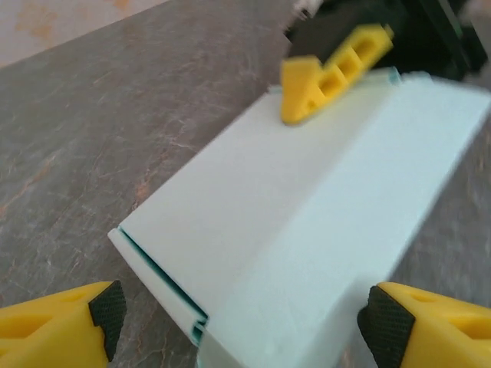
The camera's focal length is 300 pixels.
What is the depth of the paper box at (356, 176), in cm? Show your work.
True size ~ 16.0 cm
Endpoints: (184, 332), (459, 85)
Size in the image = sqrt((459 - 184)**2 + (332 - 85)**2) = 370 px
Distance from the camera = focal length * true size / size in the image = 300 * 16.0 / 370 = 13.0 cm
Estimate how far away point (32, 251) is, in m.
0.21
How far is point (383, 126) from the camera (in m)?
0.14
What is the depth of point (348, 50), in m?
0.15
